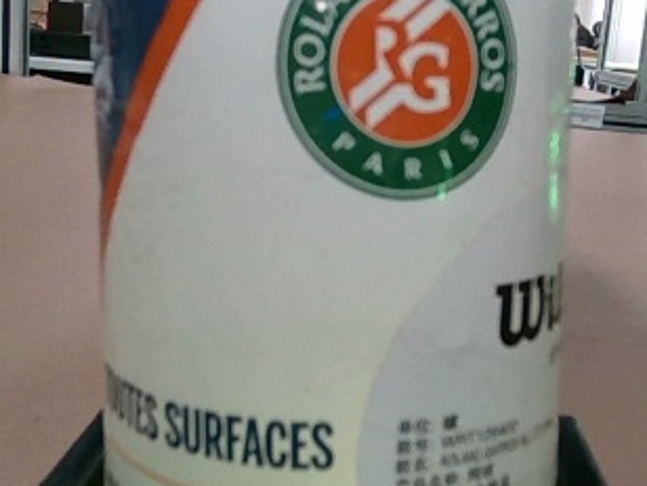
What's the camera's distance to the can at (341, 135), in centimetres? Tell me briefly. Depth: 9.5 centimeters.
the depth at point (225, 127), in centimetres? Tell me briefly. That's 9.7 centimeters.
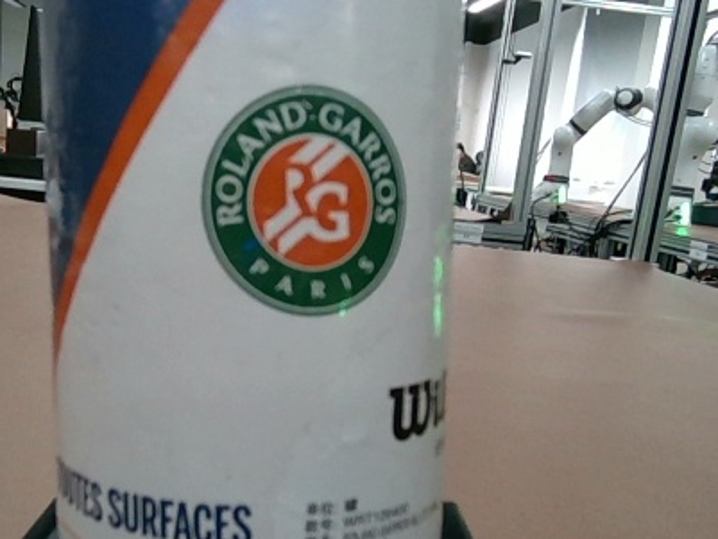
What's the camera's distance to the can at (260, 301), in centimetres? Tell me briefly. Depth: 10.0 centimeters.
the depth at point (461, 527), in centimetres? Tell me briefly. That's 14.2 centimeters.
